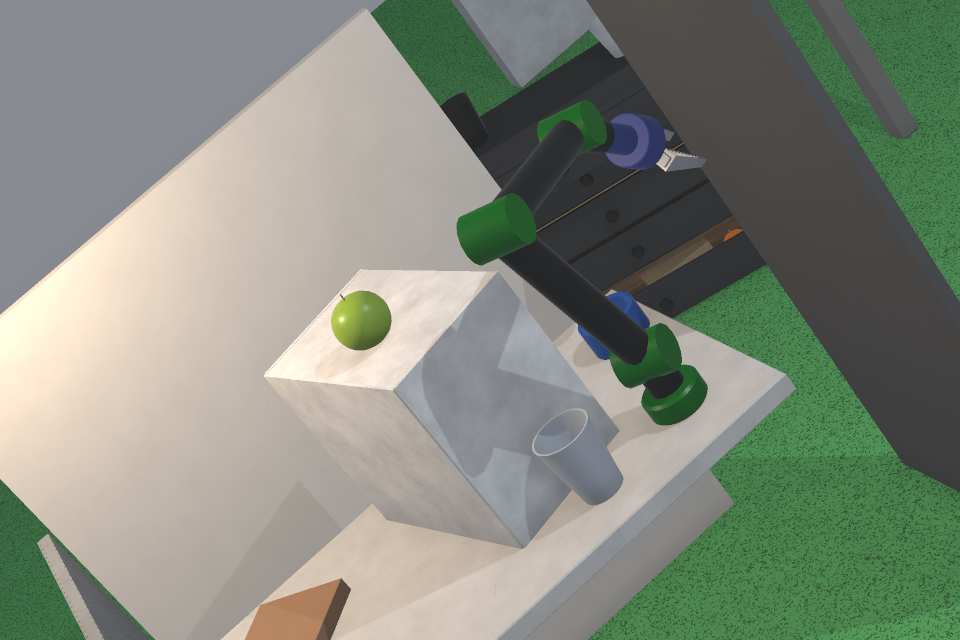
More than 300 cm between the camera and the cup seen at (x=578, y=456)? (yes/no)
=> No.
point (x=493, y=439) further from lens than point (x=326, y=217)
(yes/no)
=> No.
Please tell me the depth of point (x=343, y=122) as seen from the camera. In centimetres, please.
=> 303 cm.
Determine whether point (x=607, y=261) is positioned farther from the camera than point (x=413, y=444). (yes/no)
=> Yes.
